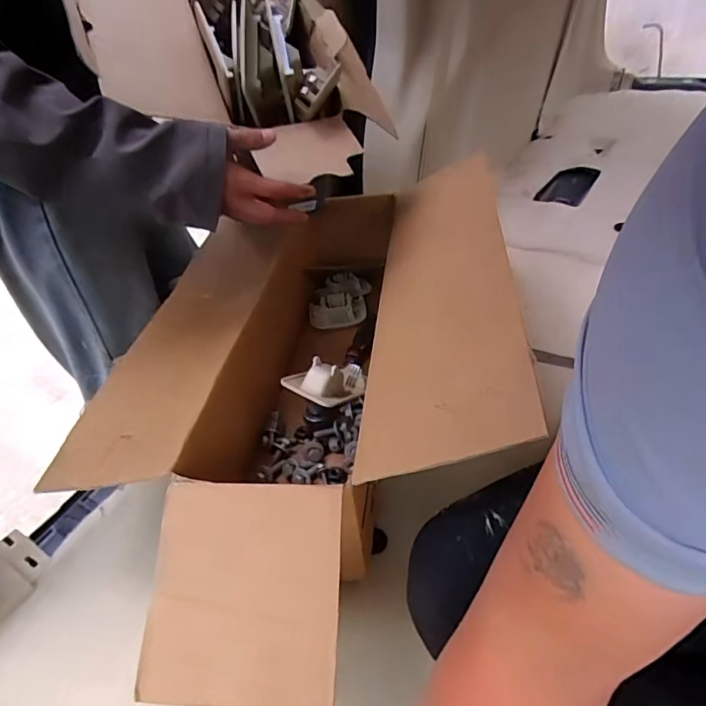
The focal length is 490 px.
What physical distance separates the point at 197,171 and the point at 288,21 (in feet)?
1.095

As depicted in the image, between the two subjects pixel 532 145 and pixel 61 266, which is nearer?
pixel 61 266

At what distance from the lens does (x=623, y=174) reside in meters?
1.135

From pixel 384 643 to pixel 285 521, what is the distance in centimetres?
15.7

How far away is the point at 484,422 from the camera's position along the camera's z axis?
0.388 m

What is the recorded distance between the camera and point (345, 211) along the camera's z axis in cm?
91.3

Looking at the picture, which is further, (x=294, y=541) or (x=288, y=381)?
(x=288, y=381)

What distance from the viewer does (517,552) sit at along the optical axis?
0.883 feet

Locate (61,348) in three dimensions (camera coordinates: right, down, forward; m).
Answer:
(-0.445, -0.006, 0.754)

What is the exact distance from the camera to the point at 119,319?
29.28 inches

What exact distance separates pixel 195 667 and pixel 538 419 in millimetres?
317

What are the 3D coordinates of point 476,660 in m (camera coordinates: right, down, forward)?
(0.070, 0.174, 0.279)

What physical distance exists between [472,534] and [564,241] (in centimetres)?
81.0

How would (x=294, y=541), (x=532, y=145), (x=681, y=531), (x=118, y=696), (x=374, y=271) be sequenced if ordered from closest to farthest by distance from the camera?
(x=681, y=531), (x=294, y=541), (x=118, y=696), (x=374, y=271), (x=532, y=145)

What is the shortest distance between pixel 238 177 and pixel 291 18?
31.9cm

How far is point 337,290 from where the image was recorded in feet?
2.905

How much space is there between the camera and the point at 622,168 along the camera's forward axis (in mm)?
1166

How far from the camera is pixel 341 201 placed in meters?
0.901

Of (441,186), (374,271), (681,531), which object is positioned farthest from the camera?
(374,271)

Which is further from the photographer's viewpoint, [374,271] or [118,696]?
[374,271]

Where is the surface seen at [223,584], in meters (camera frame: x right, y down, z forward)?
(-0.105, 0.187, 0.399)

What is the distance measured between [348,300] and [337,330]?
0.068 meters

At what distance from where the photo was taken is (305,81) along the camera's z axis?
61.1 cm
